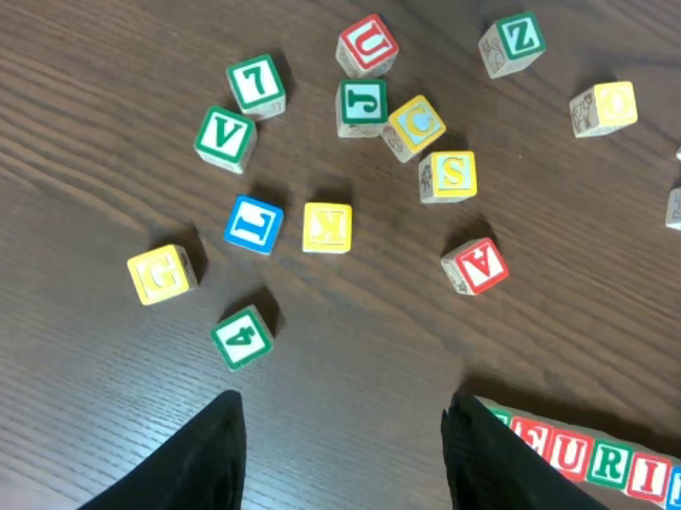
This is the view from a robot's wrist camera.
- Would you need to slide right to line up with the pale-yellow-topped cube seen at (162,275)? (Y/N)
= N
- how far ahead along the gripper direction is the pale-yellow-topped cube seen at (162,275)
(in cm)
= 17.6
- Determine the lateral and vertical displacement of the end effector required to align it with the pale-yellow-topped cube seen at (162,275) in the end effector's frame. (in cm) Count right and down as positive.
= -10.9, 6.3
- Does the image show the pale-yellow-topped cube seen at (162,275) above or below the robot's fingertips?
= above
